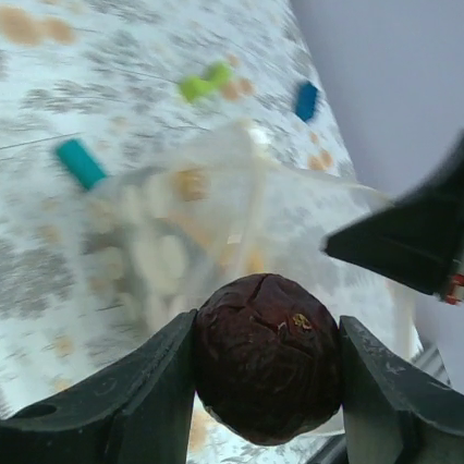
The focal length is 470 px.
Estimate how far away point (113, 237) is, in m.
0.445
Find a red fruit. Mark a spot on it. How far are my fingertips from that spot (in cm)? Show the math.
Where the fingertips would meet: pixel (267, 325), depth ≈ 14.9 cm
Red fruit: pixel (267, 370), depth ≈ 12.4 cm
Forward = object depth - fingertip depth = 12.4 - 14.9 = -2.5 cm
Right of the fingertips ≈ 0.0 cm
Down from the fingertips ≈ 0.9 cm
Total distance = sqrt(forward^2 + right^2 + down^2) = sqrt((-2.5)^2 + 0.0^2 + 0.9^2) = 2.7 cm
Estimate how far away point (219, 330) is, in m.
0.130
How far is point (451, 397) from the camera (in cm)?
8.3
